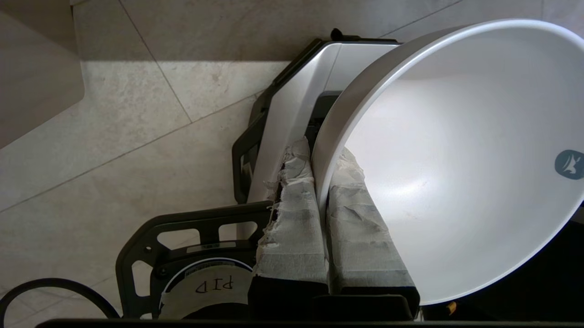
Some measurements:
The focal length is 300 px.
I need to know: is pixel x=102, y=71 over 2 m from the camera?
Nope

